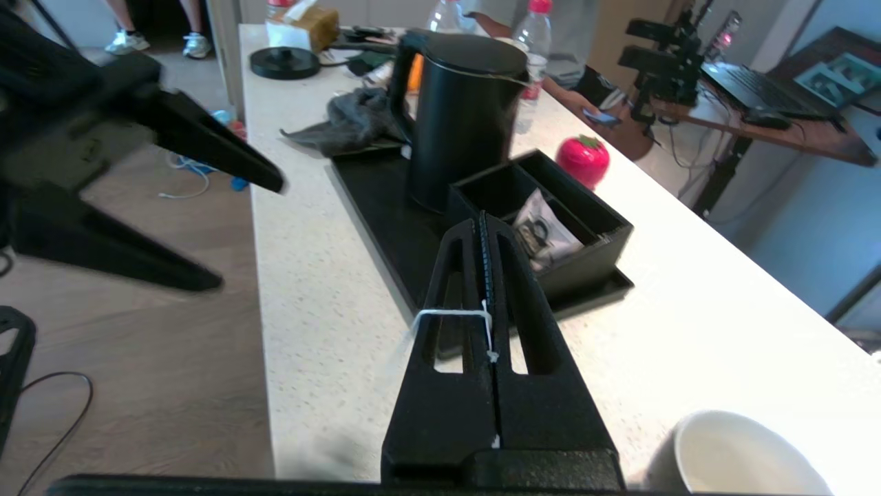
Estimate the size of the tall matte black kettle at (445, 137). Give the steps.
Physical size ≈ 21.0 cm
Edges: (430, 209), (469, 35)
Size in the image = √((469 - 430)² + (209 - 35)²) = 178 px
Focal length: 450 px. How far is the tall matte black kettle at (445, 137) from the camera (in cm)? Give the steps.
Depth = focal length · physical size / size in the image = 450 · 21.0 / 178 = 53.1 cm
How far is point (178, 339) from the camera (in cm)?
137.7
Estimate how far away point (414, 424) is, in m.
0.071
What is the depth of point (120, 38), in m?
2.976
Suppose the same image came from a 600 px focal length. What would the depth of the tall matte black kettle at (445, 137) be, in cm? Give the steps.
Depth = focal length · physical size / size in the image = 600 · 21.0 / 178 = 70.8 cm
